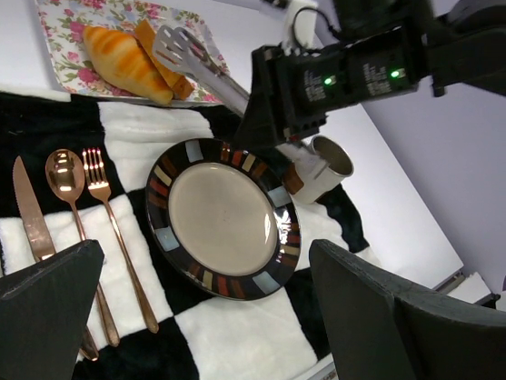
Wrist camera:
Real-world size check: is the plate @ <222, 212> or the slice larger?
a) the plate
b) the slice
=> a
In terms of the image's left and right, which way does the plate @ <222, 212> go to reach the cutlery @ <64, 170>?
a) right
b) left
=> b
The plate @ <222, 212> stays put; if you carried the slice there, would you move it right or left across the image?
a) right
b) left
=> a
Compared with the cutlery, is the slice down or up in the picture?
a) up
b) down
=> a
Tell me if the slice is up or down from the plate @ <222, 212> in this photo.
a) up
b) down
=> a
